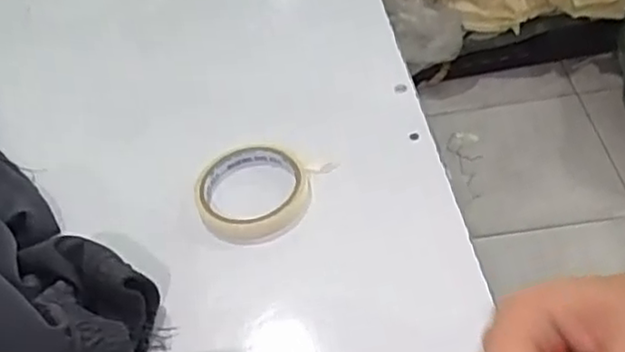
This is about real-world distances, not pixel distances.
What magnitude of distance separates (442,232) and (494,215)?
3.075 feet

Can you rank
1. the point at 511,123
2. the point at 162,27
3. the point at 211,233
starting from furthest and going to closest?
the point at 511,123, the point at 162,27, the point at 211,233

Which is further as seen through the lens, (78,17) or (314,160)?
(78,17)

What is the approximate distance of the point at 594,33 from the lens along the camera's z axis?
1.707m

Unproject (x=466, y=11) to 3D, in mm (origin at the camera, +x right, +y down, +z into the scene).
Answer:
(383, -408, 1652)

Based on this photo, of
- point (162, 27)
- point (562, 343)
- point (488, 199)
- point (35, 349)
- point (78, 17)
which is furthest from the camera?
point (488, 199)

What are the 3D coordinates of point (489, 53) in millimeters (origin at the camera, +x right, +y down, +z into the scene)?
(465, -320, 1750)

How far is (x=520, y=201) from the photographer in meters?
1.448

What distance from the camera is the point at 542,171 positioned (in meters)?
1.493

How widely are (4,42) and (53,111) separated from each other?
23.7 cm

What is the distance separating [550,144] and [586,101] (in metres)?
0.207

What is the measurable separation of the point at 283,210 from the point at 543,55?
1410mm

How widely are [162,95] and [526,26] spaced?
0.927 metres

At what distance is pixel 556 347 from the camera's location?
236mm

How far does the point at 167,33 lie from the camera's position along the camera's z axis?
1285 millimetres

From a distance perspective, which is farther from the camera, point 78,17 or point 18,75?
point 18,75

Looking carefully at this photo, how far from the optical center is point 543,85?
1716 millimetres

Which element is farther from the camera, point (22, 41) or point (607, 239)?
point (607, 239)

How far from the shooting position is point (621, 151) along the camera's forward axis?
151.5 cm

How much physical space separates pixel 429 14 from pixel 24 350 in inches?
55.01

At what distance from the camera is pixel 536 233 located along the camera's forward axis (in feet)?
4.570

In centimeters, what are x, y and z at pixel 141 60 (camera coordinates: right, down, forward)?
(-33.3, -22.7, 134.7)

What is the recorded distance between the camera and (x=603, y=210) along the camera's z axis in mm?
1413
